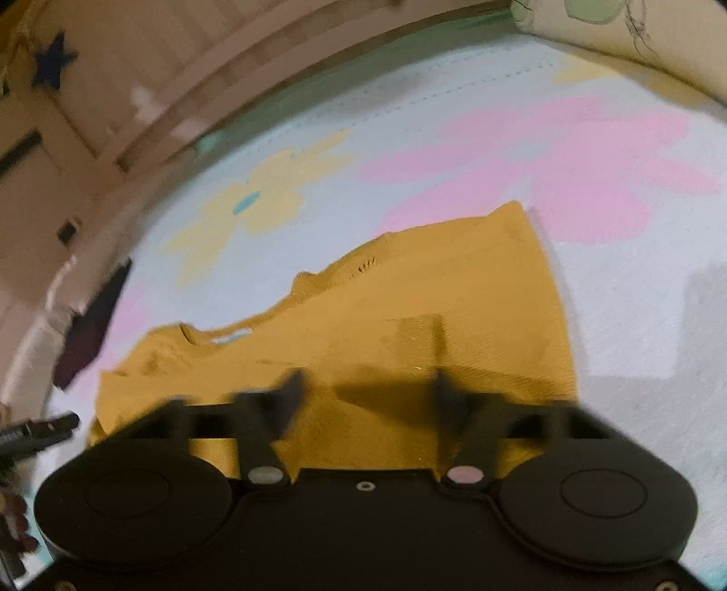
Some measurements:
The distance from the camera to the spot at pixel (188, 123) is 839 mm.
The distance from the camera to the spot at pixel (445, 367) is 131 mm.
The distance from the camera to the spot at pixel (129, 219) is 726 mm.
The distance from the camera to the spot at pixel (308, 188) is 351 mm.
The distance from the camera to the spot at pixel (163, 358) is 287 mm.
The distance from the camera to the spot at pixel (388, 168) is 297 mm.
